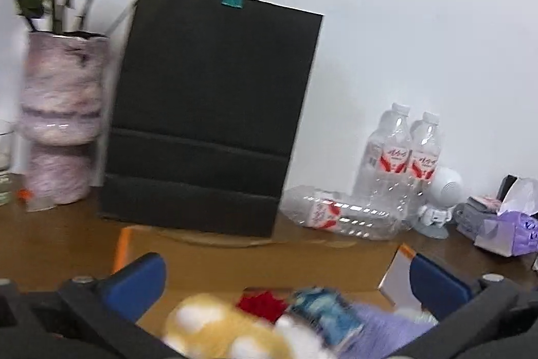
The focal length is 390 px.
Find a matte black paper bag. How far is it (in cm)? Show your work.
Location: (213, 80)
Edges: (115, 94), (295, 133)
Size in pixels = √((295 - 115)² + (133 - 94)²) = 184 px
Physical size ≈ 25.4 cm
Distance from the camera = focal length × physical size / size in pixels = 390 × 25.4 / 184 = 53.8 cm
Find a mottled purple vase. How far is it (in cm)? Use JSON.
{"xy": [61, 99], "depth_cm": 43.8}
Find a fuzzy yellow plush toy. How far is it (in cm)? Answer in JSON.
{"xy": [204, 326], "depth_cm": 24.8}
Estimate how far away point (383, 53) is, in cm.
66.3
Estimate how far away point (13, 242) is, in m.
0.374
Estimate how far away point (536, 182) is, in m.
0.663
